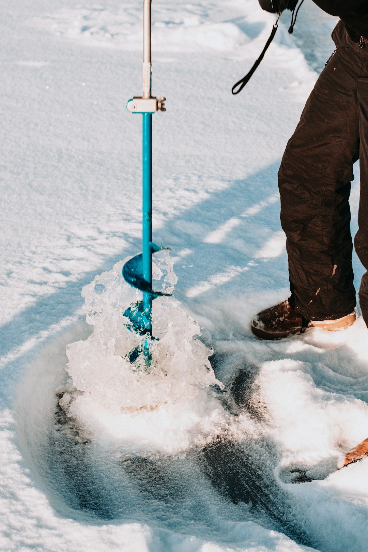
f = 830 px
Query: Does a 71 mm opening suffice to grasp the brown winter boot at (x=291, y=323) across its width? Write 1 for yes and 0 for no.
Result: 0
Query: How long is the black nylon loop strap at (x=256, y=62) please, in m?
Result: approx. 0.265 m
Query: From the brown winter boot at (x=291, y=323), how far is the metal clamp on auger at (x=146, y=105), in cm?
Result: approx. 90.5 cm
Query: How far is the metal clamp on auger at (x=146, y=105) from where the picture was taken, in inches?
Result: approx. 80.5 in
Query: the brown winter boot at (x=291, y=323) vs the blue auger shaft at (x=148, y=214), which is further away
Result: the brown winter boot
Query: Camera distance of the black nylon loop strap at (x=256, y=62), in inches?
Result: approx. 90.0 in
